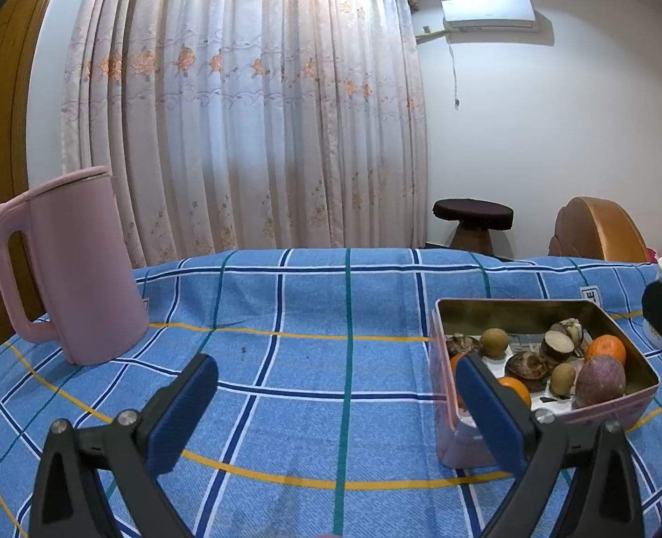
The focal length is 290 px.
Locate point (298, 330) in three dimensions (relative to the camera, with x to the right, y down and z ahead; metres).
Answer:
(-0.035, 0.065, 0.298)

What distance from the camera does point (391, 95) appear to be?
1.734 metres

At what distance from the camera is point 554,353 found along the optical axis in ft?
0.608

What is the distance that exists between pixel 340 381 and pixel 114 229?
0.981ft

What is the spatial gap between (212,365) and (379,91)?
6.699 feet

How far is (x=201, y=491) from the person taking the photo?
12.7 centimetres

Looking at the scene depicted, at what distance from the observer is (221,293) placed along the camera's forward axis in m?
0.330

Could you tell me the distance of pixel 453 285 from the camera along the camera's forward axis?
290mm

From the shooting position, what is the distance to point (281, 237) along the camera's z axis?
4.265 feet

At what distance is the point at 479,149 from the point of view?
6.624 feet

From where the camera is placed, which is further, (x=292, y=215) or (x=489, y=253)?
(x=489, y=253)

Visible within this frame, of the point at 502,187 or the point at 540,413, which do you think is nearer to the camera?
the point at 540,413

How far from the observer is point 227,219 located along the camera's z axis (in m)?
1.064

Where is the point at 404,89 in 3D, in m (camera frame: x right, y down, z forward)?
(0.565, -1.388, 1.842)

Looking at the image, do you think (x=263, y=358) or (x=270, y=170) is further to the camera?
(x=270, y=170)

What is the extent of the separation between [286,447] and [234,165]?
3.641 ft

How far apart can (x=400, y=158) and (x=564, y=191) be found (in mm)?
1419
